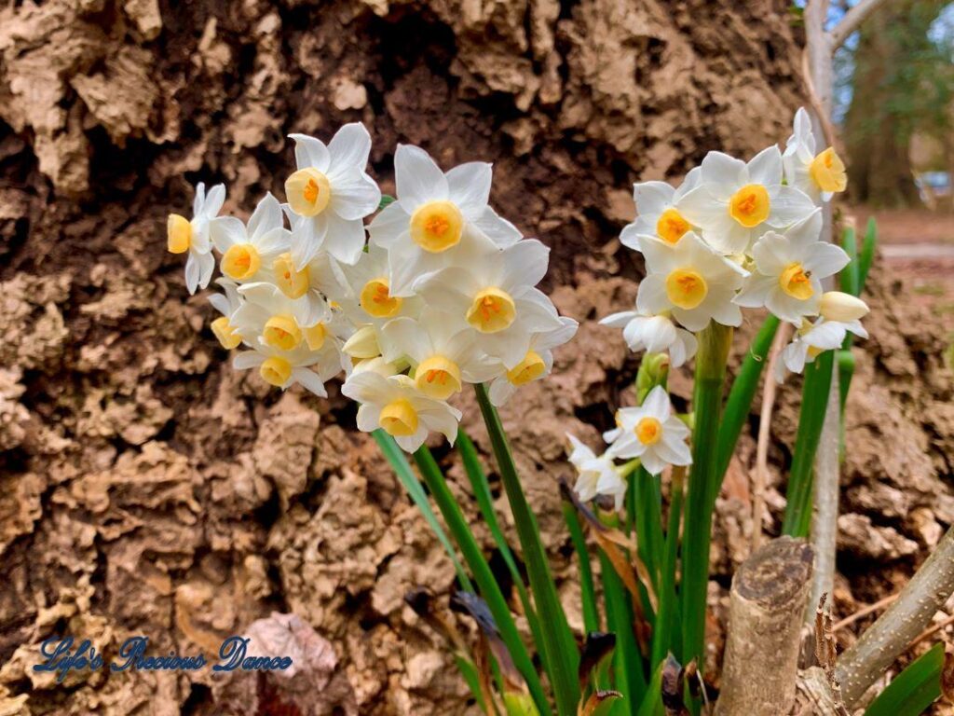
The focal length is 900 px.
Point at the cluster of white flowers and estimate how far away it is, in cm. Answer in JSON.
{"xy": [376, 286], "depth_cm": 23.5}
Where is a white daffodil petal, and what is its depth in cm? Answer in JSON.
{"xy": [418, 177], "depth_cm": 22.7}
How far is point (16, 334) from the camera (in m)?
0.425
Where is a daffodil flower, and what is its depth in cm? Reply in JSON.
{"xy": [437, 219], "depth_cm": 22.0}
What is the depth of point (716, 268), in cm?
25.0
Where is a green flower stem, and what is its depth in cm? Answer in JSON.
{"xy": [701, 487], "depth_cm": 29.8}
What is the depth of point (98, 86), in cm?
43.2
